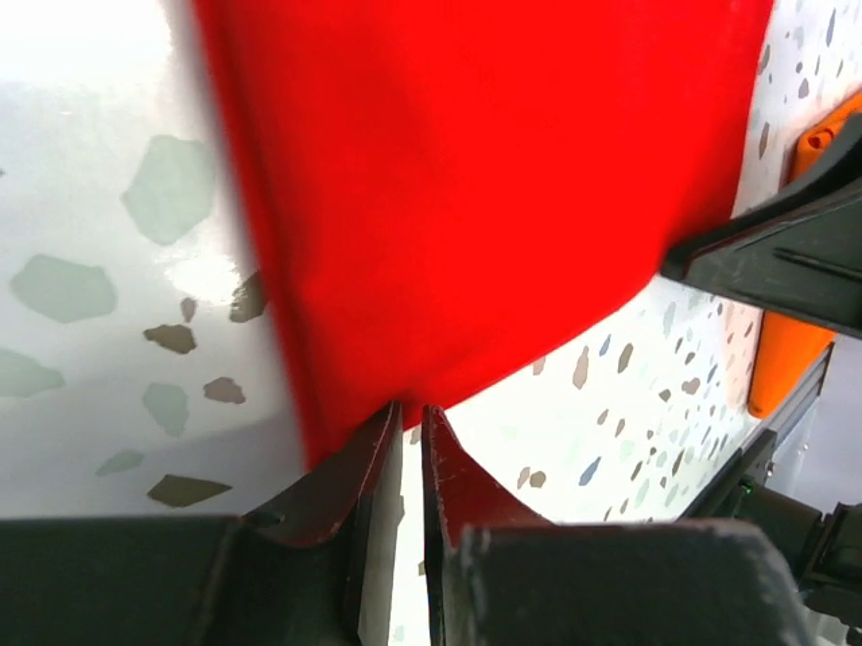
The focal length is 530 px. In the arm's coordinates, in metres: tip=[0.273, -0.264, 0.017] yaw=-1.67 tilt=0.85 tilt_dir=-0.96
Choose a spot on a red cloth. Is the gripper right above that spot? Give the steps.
Red cloth: at (472, 174)
Going straight down, the gripper lands at: (399, 407)
Error right in the image ≈ 0.026 m
Error up in the image ≈ 0.064 m
Image right, in the arm's axes = (cos(yaw), sin(yaw)) = (cos(-1.67), sin(-1.67)) = (-0.099, -0.995)
Image up, in the arm's axes = (-sin(yaw), cos(yaw)) = (0.995, -0.099)
Move = error right × image right + error up × image up = 0.026 × (-0.099, -0.995) + 0.064 × (0.995, -0.099) = (0.061, -0.032) m
New position = tip + move = (0.273, -0.264) + (0.061, -0.032) = (0.334, -0.296) m
Distance to move = √(0.061² + (-0.032)²) = 0.069 m
Lined up (within 0.02 m)? 0.069 ≥ 0.02, so no
